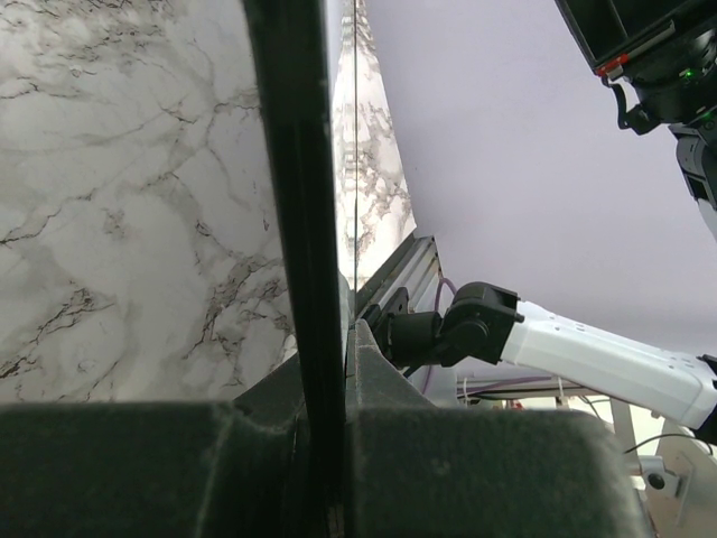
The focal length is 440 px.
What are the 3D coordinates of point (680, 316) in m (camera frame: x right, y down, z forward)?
(0.513, 0.068, 0.697)

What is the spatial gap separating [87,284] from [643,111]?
16.80 inches

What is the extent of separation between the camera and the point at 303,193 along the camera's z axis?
0.166 feet

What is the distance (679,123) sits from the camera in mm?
371

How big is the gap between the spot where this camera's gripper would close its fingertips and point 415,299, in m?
0.517

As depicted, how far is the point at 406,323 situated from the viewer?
19.96 inches

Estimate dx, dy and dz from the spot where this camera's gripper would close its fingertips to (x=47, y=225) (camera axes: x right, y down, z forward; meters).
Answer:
(-0.129, -0.040, 0.038)

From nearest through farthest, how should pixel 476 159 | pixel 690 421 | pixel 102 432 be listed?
pixel 102 432 → pixel 690 421 → pixel 476 159

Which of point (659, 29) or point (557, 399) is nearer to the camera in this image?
point (659, 29)

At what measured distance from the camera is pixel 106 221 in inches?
8.42

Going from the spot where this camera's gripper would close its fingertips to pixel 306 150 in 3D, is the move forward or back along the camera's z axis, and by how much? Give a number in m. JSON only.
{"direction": "back", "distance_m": 0.101}

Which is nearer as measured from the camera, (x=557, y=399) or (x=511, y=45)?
(x=511, y=45)

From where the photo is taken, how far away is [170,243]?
9.81 inches

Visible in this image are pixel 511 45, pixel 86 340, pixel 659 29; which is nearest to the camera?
pixel 86 340

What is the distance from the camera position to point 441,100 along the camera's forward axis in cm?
69.0

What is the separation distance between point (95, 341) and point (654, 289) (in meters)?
0.771

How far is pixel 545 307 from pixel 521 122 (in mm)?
312

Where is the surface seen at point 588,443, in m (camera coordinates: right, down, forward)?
(0.017, 0.013, 0.033)

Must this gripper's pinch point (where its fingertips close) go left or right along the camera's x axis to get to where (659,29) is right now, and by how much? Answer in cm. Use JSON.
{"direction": "right", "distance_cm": 19.7}

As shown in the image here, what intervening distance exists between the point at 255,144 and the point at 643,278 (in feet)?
2.132

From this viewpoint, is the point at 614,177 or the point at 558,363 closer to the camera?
the point at 558,363

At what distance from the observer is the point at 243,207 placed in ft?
1.031

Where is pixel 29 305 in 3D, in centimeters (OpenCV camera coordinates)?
(-13.6, 1.3, 17.7)

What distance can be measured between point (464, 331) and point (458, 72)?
1.406ft

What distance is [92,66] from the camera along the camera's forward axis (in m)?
0.217

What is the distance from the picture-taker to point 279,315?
339mm

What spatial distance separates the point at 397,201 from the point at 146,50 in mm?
442
